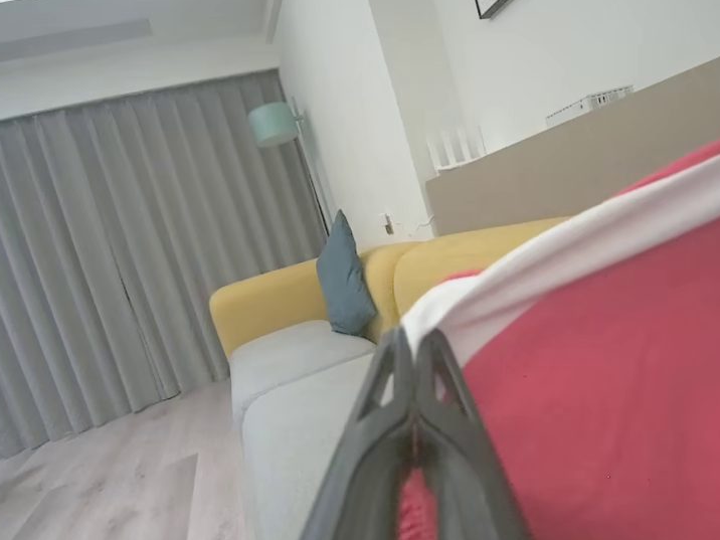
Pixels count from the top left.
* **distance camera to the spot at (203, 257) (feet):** 12.2
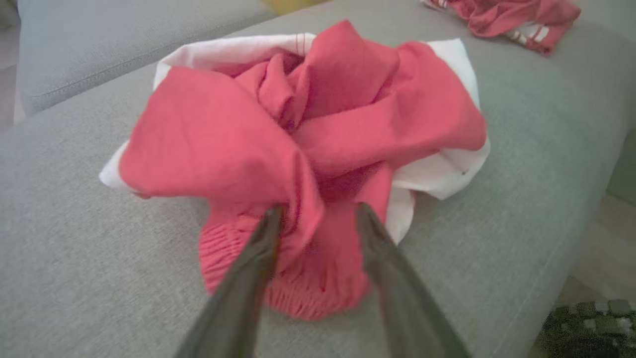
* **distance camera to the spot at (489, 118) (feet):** 0.7
